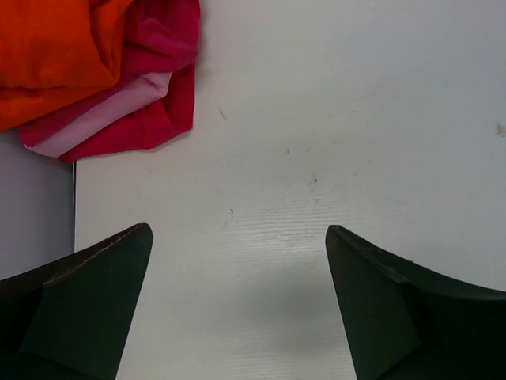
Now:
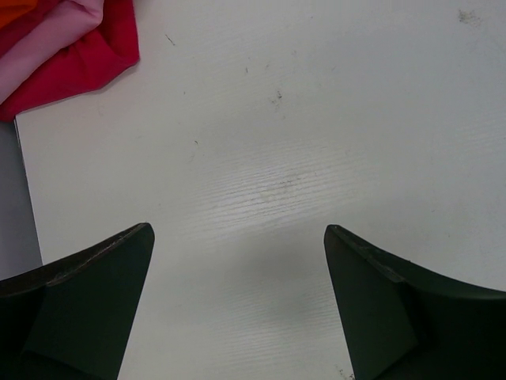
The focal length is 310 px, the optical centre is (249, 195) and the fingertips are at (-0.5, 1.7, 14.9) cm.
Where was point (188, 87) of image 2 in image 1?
[232, 157]
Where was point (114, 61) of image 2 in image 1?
[169, 127]
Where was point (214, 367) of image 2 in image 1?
out of view
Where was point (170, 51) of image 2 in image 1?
[220, 123]
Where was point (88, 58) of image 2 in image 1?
[148, 123]
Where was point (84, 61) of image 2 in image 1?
[145, 125]
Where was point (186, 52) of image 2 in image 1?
[234, 127]
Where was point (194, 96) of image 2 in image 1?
[235, 167]
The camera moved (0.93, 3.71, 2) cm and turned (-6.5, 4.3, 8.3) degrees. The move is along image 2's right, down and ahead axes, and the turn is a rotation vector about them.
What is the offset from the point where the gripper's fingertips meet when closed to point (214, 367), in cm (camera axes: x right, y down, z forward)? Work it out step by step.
Match in image 1: out of view, so can't triangulate
Estimated depth ~ 29.8 cm
Right of the camera ~ -3.4 cm
Down from the camera ~ 16.8 cm
Offset = (right, down, depth) - fingertips = (-3.4, 16.8, 29.8) - (-0.5, 1.7, 14.9) = (-2.9, 15.1, 14.9) cm
If I closed now, would that point be between the fingertips? no
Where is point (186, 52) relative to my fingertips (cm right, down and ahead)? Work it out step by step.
Match in image 1: (234, 127)
Lens distortion: small
With the camera's turn undone = (234, 127) rotated by (6.5, -4.3, -8.3) degrees = (197, 93)
Parallax in y = 93 - 52 = 41 px
Pixels from centre = 93 - 195 = -102 px
Depth = (focal length * move down - pixels from centre * move ahead) / parallax = (310 * 3.71 - (-102) * 2) / 41 = (1150.1 - (-204)) / 41 = 1354.1 / 41 = 33.0 cm
Right of the camera = (x - centre x) * depth / focal length = (186 - 249) * 33.0 / 310 = -6.7 cm
Down from the camera = (y - centre y) * depth / focal length = (52 - 195) * 33.0 / 310 = -15.2 cm
Offset = (right, down, depth) - fingertips = (-6.7, -15.2, 33.0) - (-0.5, 1.7, 14.9) = (-6.2, -16.9, 18.1) cm
If I closed now, would that point be between the fingertips? no
